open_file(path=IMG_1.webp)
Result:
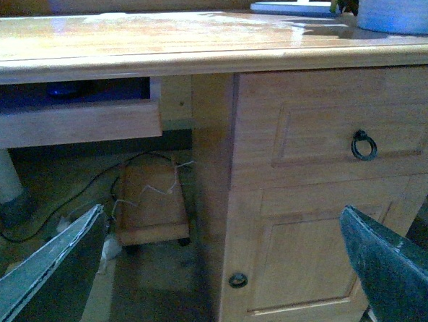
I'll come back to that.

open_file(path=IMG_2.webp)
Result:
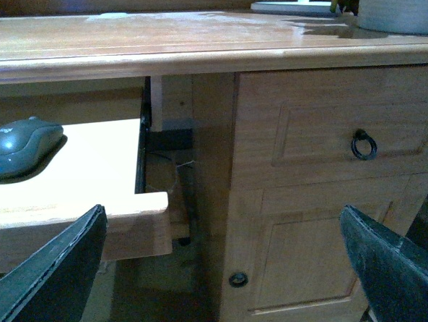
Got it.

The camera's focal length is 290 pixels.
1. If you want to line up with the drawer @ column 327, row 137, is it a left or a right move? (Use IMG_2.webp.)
right
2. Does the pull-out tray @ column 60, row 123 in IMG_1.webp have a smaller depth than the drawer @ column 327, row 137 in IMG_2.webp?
yes
